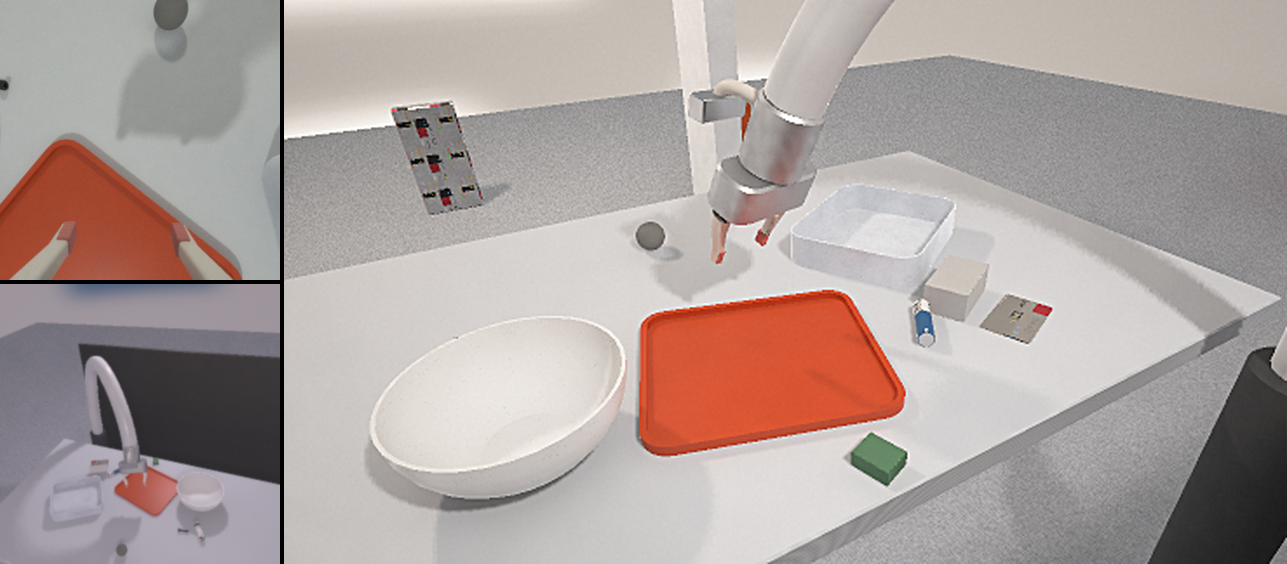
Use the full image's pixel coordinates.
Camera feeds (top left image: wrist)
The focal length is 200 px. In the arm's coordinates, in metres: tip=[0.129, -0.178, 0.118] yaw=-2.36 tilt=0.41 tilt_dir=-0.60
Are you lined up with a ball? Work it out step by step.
Ball: pixel (170, 13)
Where the gripper would land: (130, 210)
Gap right in the image ≈ 0.044 m
Gap up in the image ≈ 0.212 m
Image right, in the arm's axes = (cos(yaw), sin(yaw)) = (cos(-2.36), sin(-2.36)) = (-0.710, -0.704)
Image up, in the arm's axes = (-sin(yaw), cos(yaw)) = (0.704, -0.710)
Move = gap right × image right + gap up × image up = 0.044 × (-0.710, -0.704) + 0.212 × (0.704, -0.710) = (0.118, -0.181) m
Target = tip + move = (0.129, -0.178) + (0.118, -0.181) = (0.247, -0.359) m
Length of the move = √(0.118² + (-0.181)²) = 0.216 m
Lined up (within 0.02 m)? 0.216 ≥ 0.02, so no
